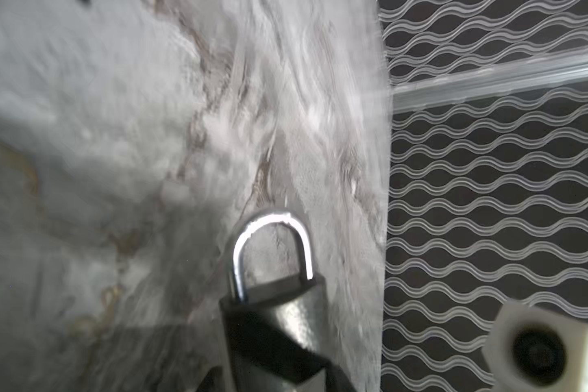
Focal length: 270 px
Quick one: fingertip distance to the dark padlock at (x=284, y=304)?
Around 1.3 in

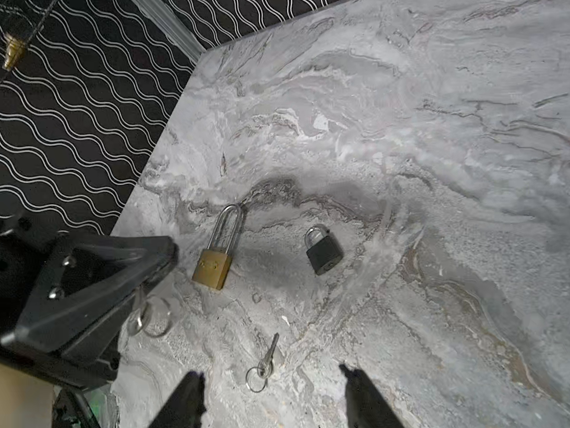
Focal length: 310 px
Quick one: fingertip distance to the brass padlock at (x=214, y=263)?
Around 13.1 in

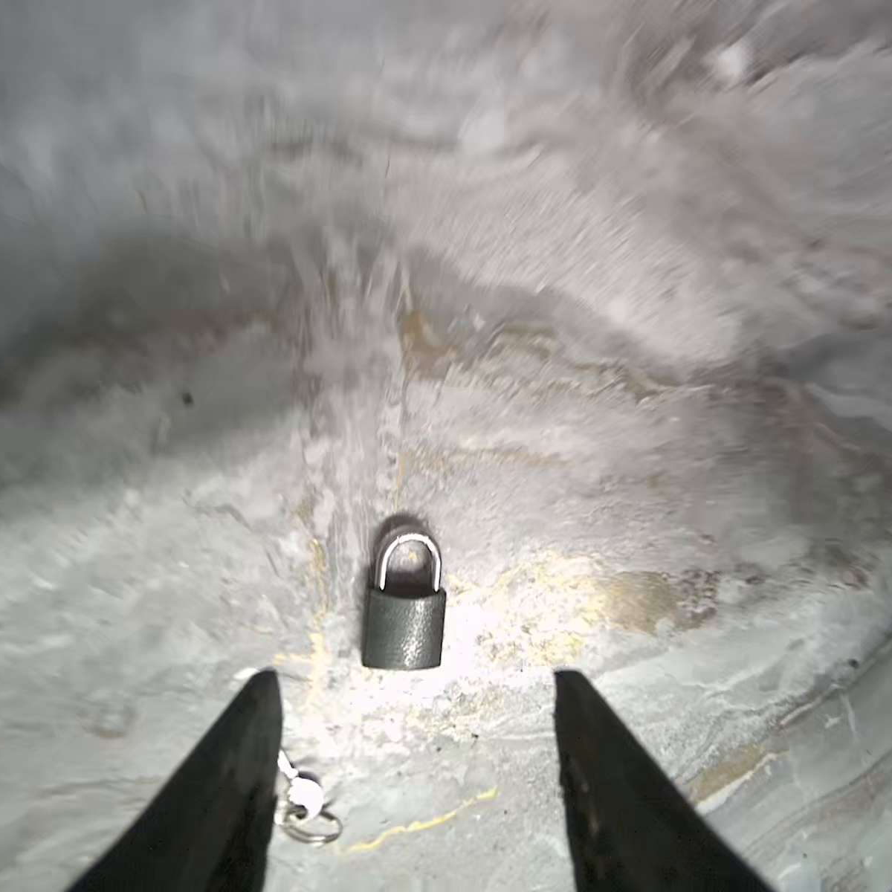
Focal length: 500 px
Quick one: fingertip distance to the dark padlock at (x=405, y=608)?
Around 4.0 in

